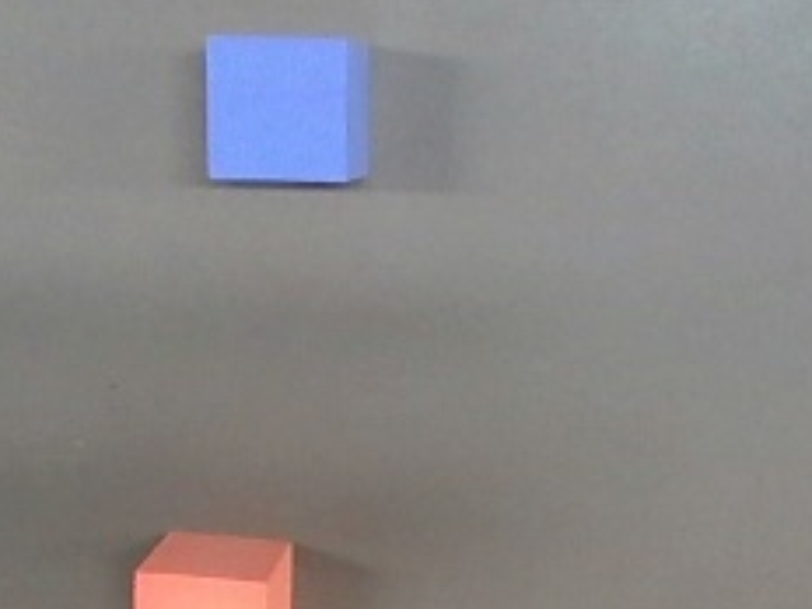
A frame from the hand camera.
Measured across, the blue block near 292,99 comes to 0.067 m.
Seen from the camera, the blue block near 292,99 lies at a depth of 0.566 m.
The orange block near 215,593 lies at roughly 0.616 m from the camera.
